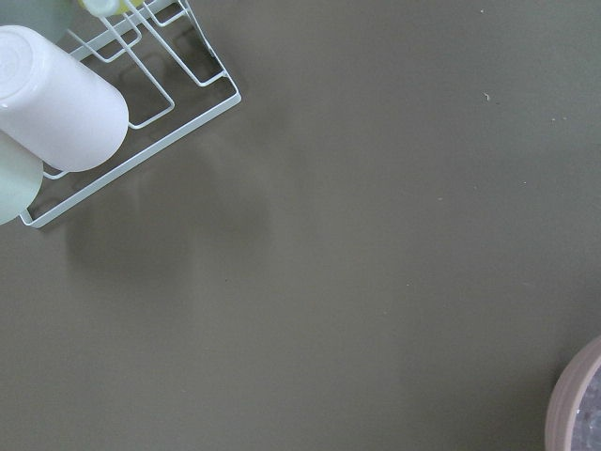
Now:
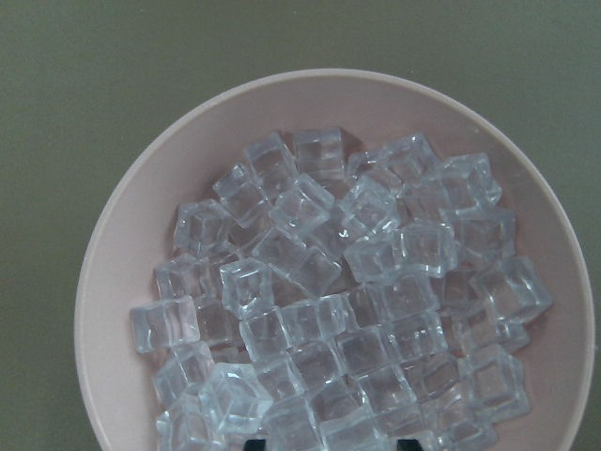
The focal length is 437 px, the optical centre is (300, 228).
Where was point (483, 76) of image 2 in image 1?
out of view
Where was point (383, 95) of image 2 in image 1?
out of view
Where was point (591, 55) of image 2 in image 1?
out of view
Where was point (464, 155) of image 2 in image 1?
out of view
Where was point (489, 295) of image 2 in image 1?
out of view
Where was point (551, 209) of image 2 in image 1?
out of view
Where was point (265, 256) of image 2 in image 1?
out of view
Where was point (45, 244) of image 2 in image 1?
[395, 395]
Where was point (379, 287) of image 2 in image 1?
out of view
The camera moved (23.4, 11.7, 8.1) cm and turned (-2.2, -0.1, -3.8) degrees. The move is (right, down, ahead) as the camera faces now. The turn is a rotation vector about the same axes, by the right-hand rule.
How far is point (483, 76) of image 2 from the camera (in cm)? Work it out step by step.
In image 1: out of view, so can't triangulate
Depth: about 27.9 cm
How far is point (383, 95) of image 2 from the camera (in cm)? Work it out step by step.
In image 1: out of view, so can't triangulate
Depth: about 19.1 cm
